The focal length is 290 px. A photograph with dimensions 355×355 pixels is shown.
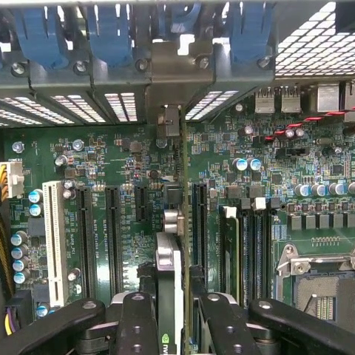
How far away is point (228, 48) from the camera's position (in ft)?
0.32

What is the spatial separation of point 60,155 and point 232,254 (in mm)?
137

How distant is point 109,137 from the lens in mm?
201

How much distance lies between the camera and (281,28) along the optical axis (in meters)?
0.10

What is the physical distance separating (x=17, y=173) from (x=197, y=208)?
0.12 meters

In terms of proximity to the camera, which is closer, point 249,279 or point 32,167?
point 32,167

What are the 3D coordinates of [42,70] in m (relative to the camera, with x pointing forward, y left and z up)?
(0.091, 0.044, 0.035)

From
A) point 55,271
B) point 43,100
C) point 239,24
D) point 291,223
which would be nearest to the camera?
point 239,24

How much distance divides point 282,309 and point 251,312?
10 mm

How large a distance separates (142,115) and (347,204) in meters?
0.17

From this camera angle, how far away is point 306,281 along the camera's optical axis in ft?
0.73

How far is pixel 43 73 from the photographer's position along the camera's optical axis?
0.300 ft

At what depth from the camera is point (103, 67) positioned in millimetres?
94

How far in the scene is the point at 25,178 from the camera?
0.639 ft

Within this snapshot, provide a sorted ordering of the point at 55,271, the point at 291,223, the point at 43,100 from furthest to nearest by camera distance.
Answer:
the point at 291,223
the point at 55,271
the point at 43,100

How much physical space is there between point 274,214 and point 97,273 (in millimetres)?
132

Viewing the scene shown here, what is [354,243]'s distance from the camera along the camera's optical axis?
0.23 m

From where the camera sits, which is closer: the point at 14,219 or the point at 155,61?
the point at 155,61

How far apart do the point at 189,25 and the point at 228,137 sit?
0.413 ft

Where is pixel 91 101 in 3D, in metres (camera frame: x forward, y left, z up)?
(0.121, 0.036, 0.032)

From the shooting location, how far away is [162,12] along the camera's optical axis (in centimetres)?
8.5

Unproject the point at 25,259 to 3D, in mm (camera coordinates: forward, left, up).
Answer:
(196, 107, -58)

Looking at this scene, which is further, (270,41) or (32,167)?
(32,167)
